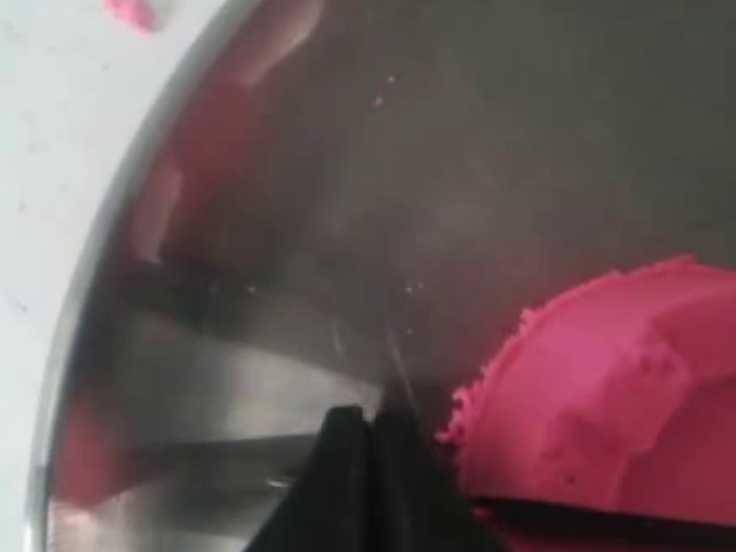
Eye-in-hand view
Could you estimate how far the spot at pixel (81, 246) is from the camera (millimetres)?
140 millimetres
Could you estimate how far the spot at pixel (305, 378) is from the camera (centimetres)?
13.9 centimetres
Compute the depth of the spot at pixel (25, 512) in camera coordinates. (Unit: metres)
0.141 metres
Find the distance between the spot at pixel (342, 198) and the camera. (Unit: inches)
5.5 inches
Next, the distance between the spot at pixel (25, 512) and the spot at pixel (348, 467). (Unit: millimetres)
73 millimetres
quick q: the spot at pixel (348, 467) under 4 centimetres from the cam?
no
